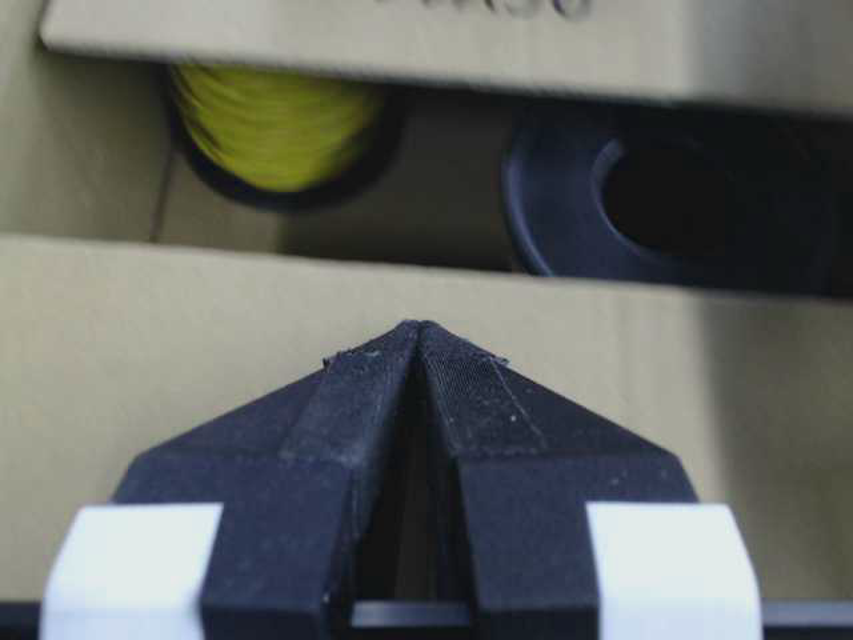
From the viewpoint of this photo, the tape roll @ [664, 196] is 19.8 cm away.
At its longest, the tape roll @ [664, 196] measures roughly 7.3 cm.
